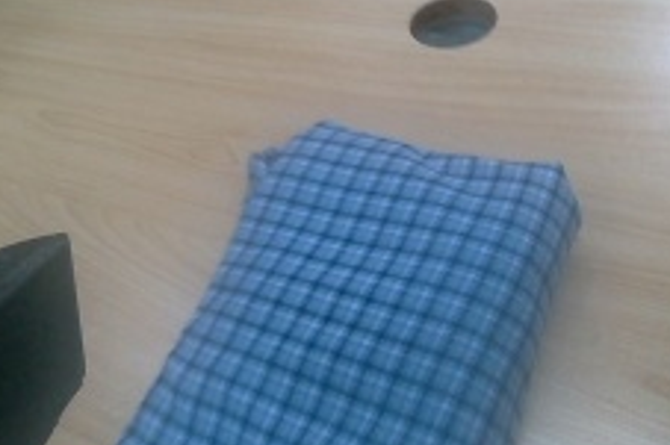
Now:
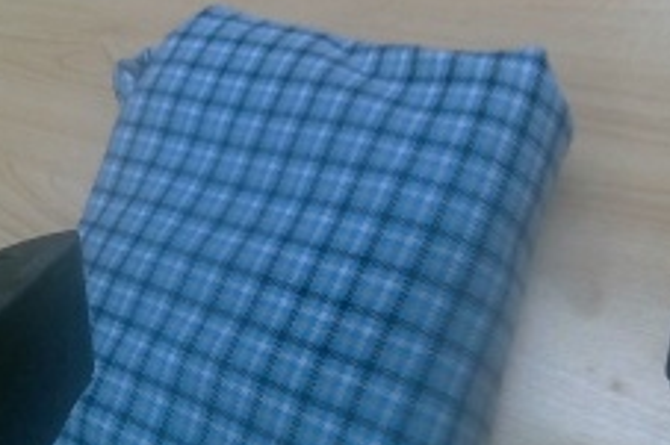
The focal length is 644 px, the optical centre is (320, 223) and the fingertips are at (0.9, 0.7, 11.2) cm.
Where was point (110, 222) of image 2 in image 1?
[248, 262]
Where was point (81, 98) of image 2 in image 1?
[210, 181]
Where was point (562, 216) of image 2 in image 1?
[572, 281]
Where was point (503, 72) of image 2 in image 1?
[534, 175]
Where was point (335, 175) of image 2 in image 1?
[418, 234]
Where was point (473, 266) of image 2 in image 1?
[513, 296]
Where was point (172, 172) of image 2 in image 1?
[296, 230]
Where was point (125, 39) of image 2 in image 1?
[245, 141]
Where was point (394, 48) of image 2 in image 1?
[457, 157]
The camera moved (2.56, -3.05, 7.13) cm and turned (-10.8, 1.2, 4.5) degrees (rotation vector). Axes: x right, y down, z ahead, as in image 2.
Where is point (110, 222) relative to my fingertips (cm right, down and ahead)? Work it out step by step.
In image 1: (248, 262)
Lens distortion: small
With the camera's turn undone = (248, 262) rotated by (10.8, -1.2, -4.5) degrees = (232, 146)
Shift in x = 232 − 110 = 122 px
Pixels from centre = 232 − 320 = -88 px
Depth = (focal length × move right − pixels from centre × move ahead) ÷ shift = (644 × 2.56 − (-88) × 7.13) ÷ 122 = (1648.64 − (-627.44)) ÷ 122 = 2276.08 ÷ 122 = 18.7 cm
Right of the camera = (x − centre x) × depth ÷ focal length = (110 − 320) × 18.7 ÷ 644 = -6.1 cm
Down from the camera = (y − centre y) × depth ÷ focal length = (222 − 223) × 18.7 ÷ 644 = 0.0 cm
Offset = (right, down, depth) − fingertips = (-6.1, 0.0, 18.7) − (0.9, 0.7, 11.2) = (-7.0, -0.7, 7.5) cm
Between the fingers? no
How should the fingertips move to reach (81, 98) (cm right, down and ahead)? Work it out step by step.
In image 1: (210, 181)
Lens distortion: small
With the camera's turn undone = (210, 181) rotated by (10.8, -1.2, -4.5) degrees = (185, 66)
Shift in x = 185 − 81 = 104 px
Pixels from centre = 185 − 320 = -135 px
Depth = (focal length × move right − pixels from centre × move ahead) ÷ shift = (644 × 2.56 − (-135) × 7.13) ÷ 104 = (1648.64 − (-962.55)) ÷ 104 = 2611.19 ÷ 104 = 25.1 cm
Right of the camera = (x − centre x) × depth ÷ focal length = (81 − 320) × 25.1 ÷ 644 = -9.3 cm
Down from the camera = (y − centre y) × depth ÷ focal length = (98 − 223) × 25.1 ÷ 644 = -4.9 cm
Offset = (right, down, depth) − fingertips = (-9.3, -4.9, 25.1) − (0.9, 0.7, 11.2) = (-10.2, -5.6, 13.9) cm
Between the fingers? no
